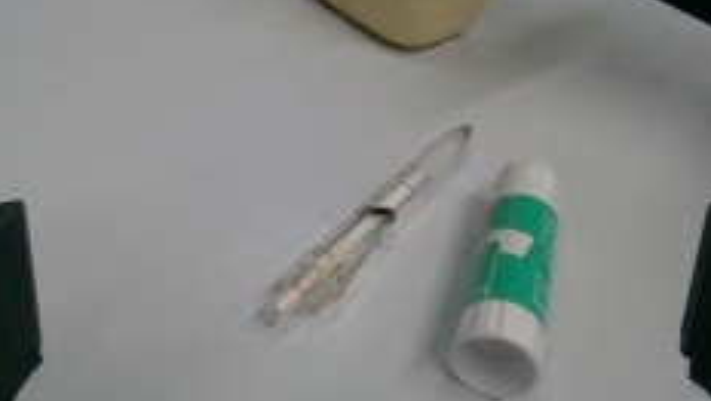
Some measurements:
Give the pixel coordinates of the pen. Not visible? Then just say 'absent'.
372,228
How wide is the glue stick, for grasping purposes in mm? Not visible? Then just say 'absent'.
24 millimetres
